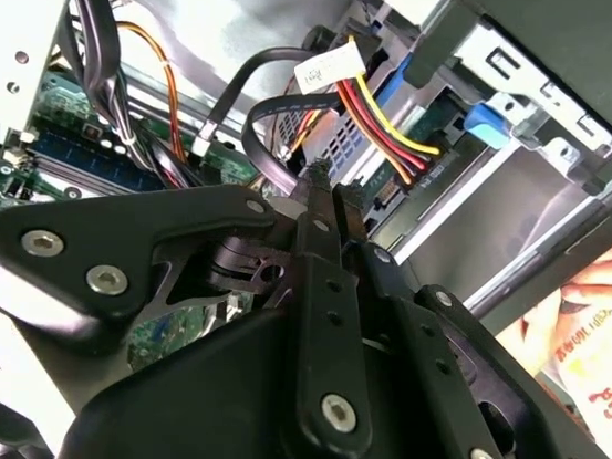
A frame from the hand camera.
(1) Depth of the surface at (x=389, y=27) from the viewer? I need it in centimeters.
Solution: 21.4 cm
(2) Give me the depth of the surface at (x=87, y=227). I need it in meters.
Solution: 0.077 m
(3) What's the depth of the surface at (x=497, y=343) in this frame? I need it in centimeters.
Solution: 11.2 cm
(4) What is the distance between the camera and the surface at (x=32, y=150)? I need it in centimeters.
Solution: 25.9 cm
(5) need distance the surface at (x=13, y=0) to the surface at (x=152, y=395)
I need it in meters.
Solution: 0.111 m
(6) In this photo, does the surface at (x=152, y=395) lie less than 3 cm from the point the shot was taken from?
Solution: no
